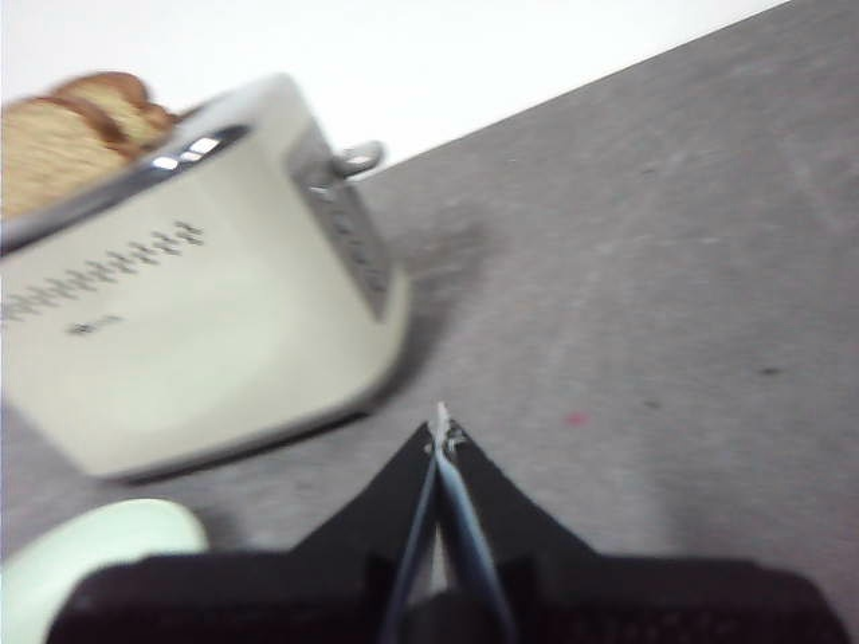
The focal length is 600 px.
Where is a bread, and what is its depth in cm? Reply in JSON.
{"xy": [117, 93], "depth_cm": 34.6}
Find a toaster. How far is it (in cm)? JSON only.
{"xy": [207, 307], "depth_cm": 31.8}
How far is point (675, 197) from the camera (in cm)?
42.4
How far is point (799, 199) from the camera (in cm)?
36.3
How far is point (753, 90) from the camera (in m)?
0.510
